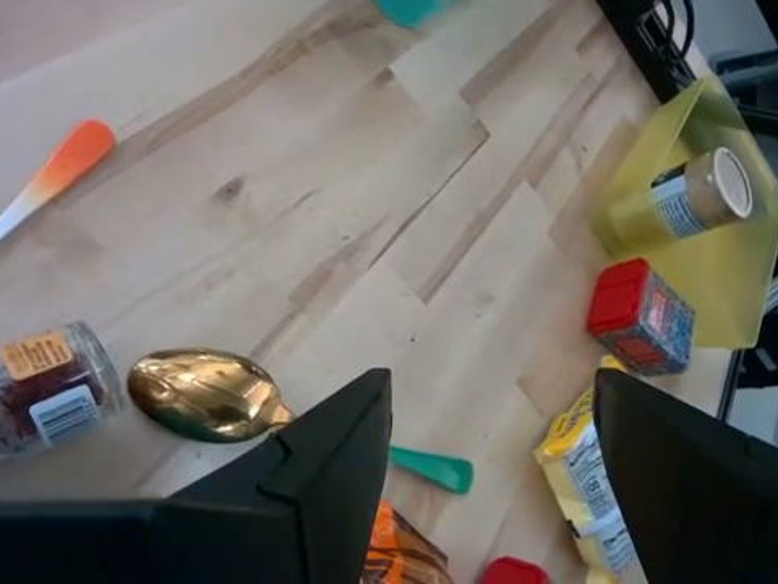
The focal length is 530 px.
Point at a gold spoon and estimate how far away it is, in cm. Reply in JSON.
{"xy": [206, 395], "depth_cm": 23.7}
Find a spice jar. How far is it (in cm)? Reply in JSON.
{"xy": [17, 386], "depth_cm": 17.8}
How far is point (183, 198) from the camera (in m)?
0.26
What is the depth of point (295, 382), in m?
0.28
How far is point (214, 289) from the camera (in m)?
0.26
